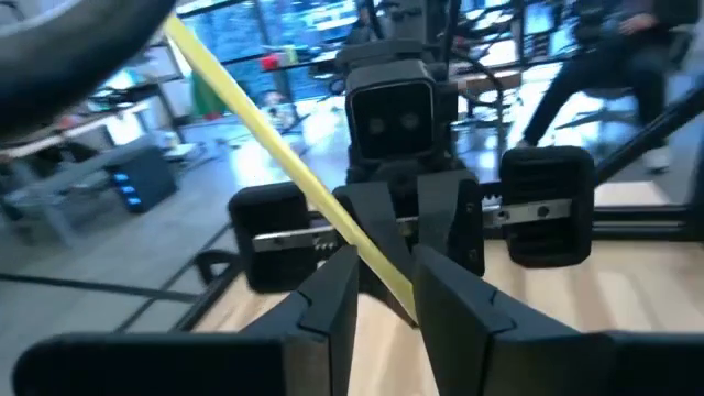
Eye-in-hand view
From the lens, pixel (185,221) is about 311.0cm away.
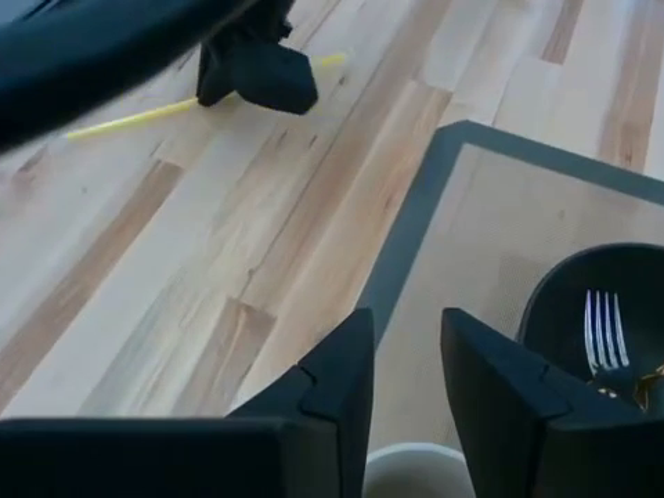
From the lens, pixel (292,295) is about 32.9cm away.
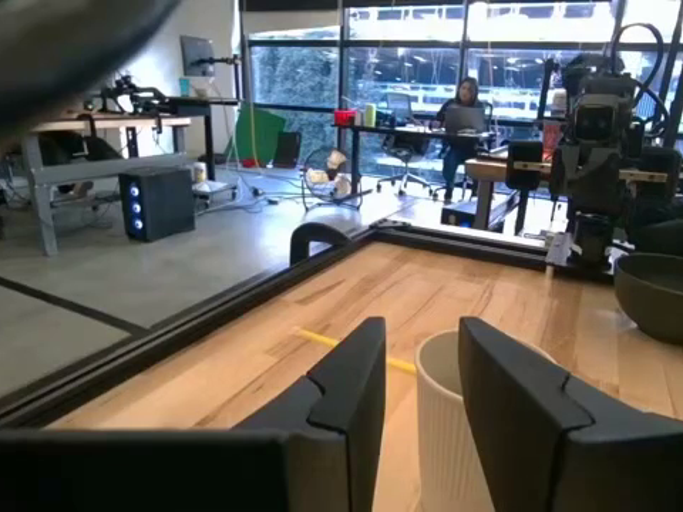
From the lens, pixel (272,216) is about 448.8cm away.
